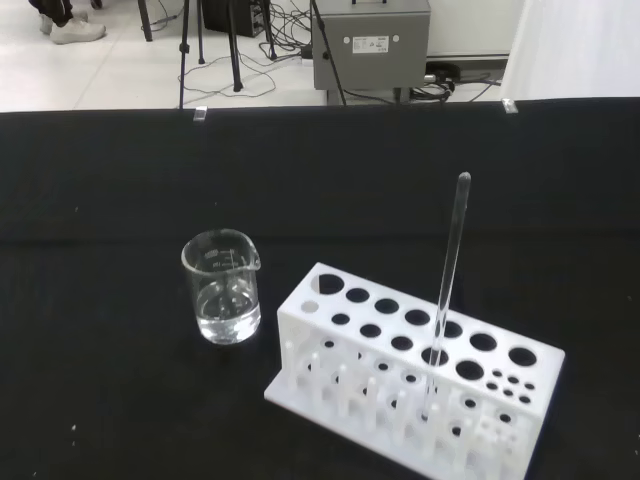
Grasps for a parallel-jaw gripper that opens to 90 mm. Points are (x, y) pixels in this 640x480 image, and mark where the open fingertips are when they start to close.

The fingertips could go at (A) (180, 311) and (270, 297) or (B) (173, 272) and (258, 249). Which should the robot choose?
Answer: B

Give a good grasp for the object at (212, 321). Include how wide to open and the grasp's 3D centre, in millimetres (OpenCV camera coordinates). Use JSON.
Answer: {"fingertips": [[175, 280], [267, 264]], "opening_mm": 90, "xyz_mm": [-98, 31, 596]}

